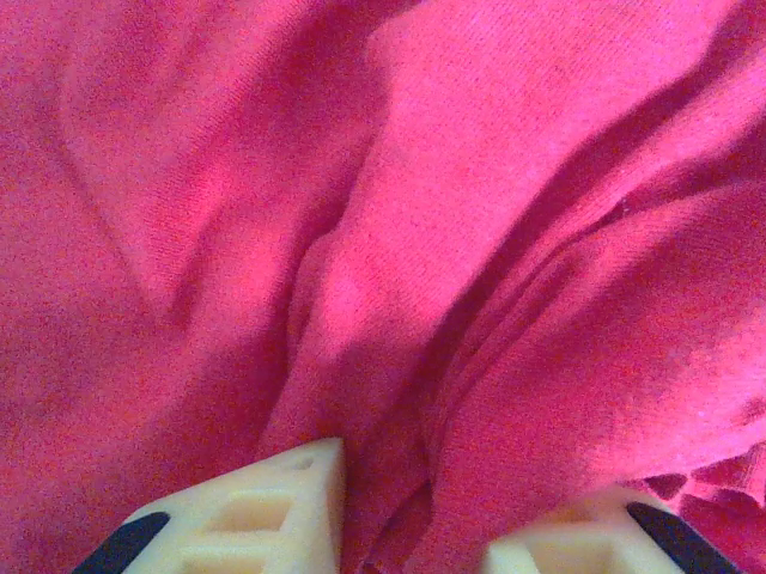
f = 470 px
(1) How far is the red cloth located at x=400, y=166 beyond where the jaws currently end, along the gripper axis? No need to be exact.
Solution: Approximately 1 cm
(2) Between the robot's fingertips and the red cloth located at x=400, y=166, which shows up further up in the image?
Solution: The red cloth located at x=400, y=166
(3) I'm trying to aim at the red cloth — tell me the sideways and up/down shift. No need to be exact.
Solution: 0 cm to the right, 6 cm up
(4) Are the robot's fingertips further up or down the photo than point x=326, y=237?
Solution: Down
